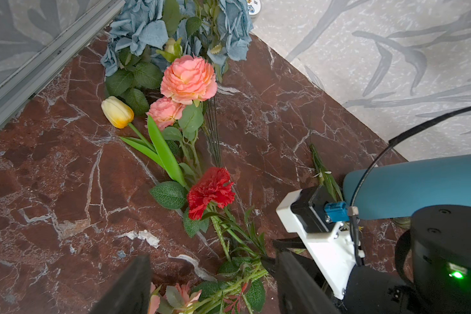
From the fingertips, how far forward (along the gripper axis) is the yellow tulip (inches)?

roughly 8.8 in

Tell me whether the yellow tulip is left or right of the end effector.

left

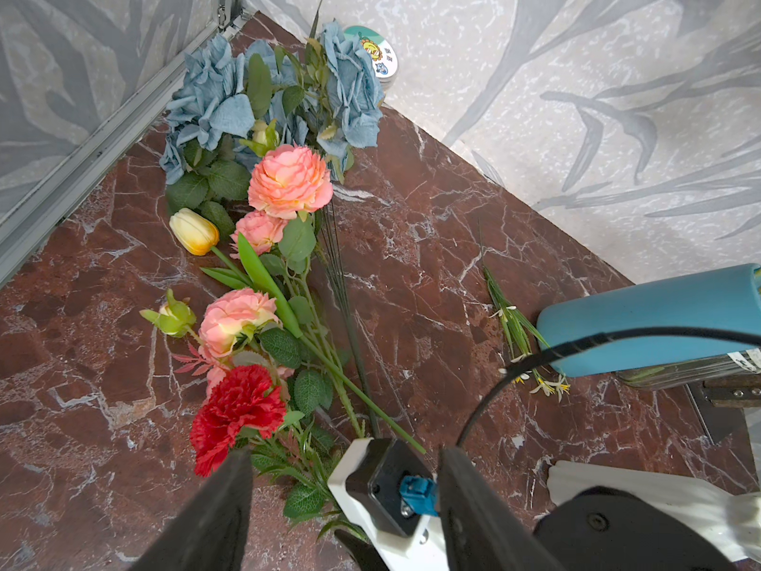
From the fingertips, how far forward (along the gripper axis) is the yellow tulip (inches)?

roughly 8.8 in

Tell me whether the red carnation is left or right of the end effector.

left

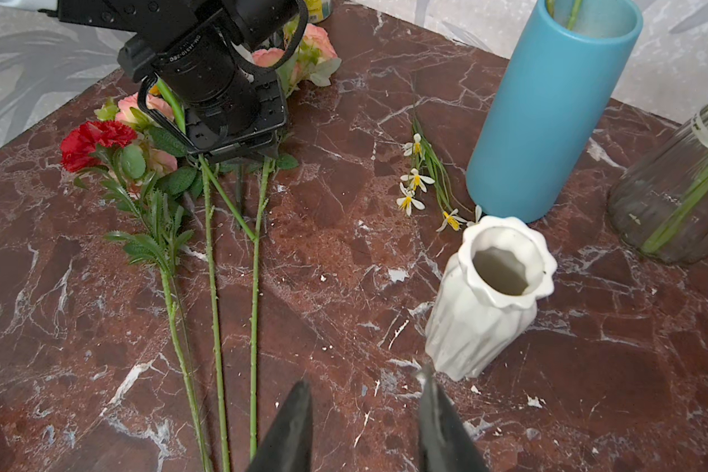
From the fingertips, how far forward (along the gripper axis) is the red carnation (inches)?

roughly 12.2 in

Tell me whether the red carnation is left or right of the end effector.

left

